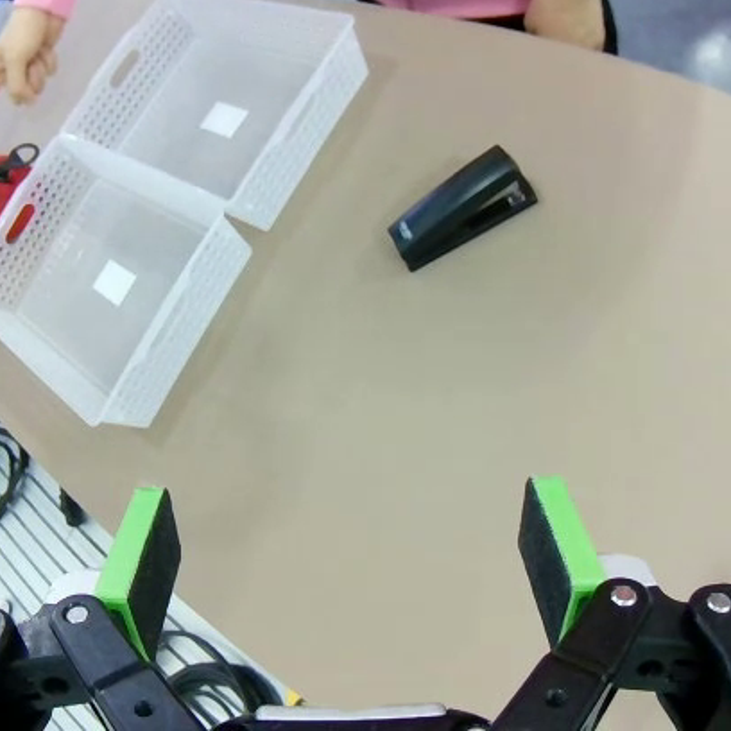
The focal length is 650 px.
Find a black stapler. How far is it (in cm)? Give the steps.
Pixel: (488, 192)
Opposite edges: (395, 241), (520, 171)
Size in the image = sqrt((520 - 395)**2 + (241 - 171)**2) = 143 px
Actual size ~ 11.0 cm
Depth = focal length * actual size / size in the image = 650 * 11.0 / 143 = 50.0 cm
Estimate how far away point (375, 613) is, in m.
0.445
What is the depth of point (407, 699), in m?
0.412
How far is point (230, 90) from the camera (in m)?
0.683
